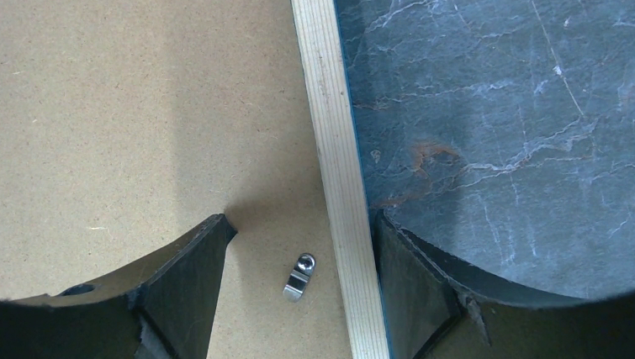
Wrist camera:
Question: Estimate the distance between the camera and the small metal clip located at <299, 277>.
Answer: about 15.5 cm

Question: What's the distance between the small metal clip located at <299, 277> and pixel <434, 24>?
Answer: about 11.4 cm

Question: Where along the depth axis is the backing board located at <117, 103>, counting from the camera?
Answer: about 15.0 cm

